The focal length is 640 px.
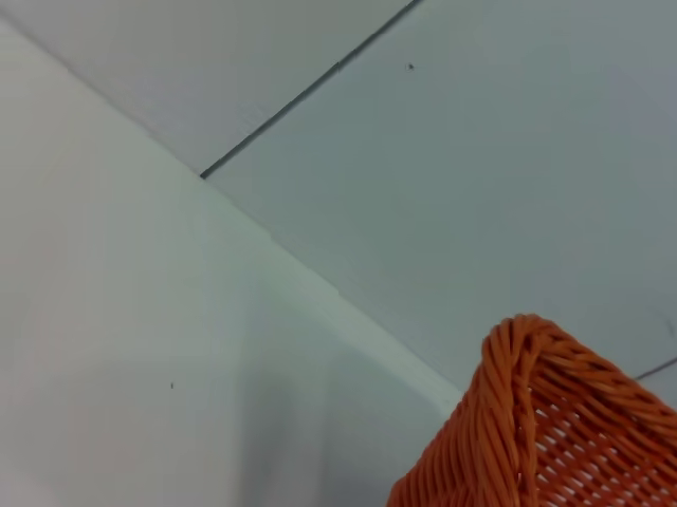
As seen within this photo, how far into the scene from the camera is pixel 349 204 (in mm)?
421

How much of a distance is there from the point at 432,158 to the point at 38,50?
0.228 meters

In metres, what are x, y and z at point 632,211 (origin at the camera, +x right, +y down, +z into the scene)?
(0.194, -0.029, 0.419)

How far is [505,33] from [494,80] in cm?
2.7

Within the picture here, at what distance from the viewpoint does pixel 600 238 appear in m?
0.434

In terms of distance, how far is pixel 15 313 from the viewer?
24.5 cm

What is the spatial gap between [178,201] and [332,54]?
121mm

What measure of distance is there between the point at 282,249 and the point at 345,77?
0.432 feet

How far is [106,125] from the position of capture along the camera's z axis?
14.02 inches

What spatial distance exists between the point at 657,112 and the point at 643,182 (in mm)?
48

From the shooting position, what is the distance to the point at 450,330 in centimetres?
49.5

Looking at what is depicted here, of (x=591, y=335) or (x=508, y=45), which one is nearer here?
(x=508, y=45)

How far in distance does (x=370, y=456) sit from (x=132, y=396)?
6.96 inches

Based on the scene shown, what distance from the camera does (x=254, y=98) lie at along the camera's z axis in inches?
14.63

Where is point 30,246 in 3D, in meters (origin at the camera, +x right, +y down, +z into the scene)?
(-0.124, -0.004, 0.268)

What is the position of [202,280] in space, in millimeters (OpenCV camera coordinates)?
(-71, 13, 353)

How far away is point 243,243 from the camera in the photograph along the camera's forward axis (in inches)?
16.09

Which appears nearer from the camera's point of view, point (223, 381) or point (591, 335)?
point (223, 381)

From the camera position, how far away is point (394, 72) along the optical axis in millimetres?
361

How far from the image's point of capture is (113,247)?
30.8 centimetres
